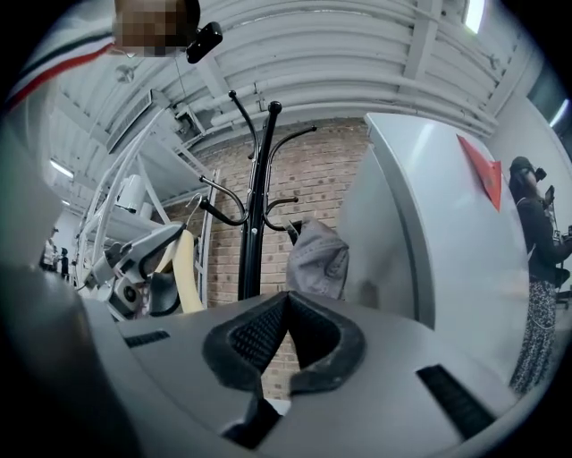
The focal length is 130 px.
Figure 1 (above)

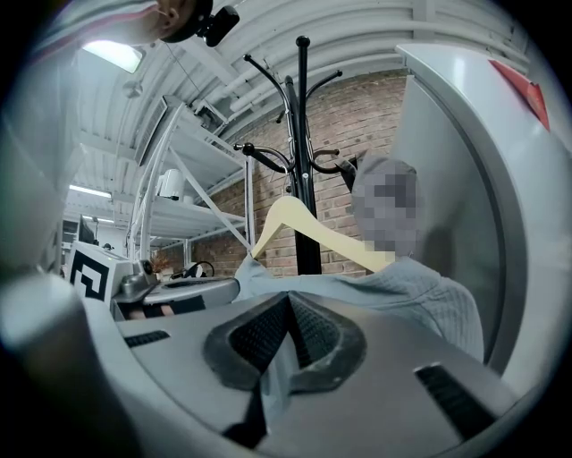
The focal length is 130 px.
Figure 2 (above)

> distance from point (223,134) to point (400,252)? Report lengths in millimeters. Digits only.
1955
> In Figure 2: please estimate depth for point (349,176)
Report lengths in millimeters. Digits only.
248
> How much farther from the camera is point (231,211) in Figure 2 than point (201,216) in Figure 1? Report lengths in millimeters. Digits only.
149
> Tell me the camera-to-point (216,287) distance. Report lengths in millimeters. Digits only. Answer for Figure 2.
130
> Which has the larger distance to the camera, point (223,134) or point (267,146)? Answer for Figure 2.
point (223,134)
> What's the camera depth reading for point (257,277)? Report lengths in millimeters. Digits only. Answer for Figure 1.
298
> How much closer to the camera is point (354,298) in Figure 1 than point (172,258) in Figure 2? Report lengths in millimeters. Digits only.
1285
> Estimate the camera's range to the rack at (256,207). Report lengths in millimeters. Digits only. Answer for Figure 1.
305
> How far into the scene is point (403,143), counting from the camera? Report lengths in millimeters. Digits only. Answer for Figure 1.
173
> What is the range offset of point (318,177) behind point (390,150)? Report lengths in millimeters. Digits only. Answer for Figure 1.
715
